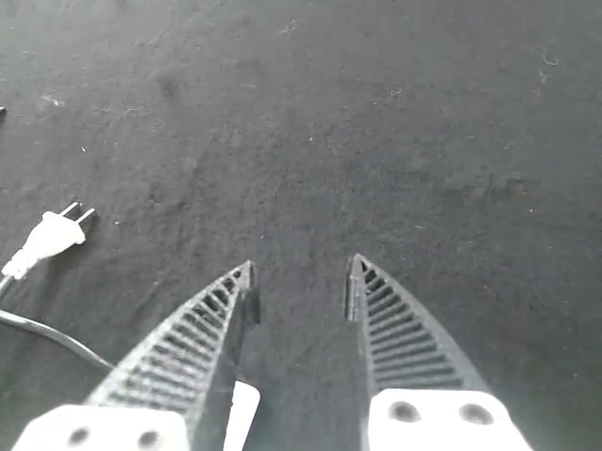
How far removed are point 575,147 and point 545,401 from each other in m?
0.135

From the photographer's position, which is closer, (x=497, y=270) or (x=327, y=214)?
(x=497, y=270)

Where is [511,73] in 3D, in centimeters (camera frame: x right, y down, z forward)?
(13.0, -8.8, 25.9)

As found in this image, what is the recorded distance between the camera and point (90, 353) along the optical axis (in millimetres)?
205

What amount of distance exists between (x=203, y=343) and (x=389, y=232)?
13.8cm

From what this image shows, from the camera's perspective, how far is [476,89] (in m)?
0.256

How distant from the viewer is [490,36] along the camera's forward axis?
0.903 feet

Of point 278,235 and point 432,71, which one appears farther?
point 432,71

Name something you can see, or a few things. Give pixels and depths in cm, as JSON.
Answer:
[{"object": "loose white plug", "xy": [52, 236], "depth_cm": 22.5}]

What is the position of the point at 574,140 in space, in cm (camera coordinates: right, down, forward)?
(15.1, -4.3, 23.3)

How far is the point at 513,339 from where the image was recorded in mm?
189

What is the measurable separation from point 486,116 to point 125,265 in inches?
8.55

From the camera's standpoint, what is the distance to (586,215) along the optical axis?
21.2cm

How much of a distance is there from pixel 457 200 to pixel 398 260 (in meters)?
0.047

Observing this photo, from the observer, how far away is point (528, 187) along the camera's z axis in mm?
223

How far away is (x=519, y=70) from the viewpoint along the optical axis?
0.850 feet

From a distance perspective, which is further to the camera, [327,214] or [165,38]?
[165,38]

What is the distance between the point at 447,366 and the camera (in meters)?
0.094
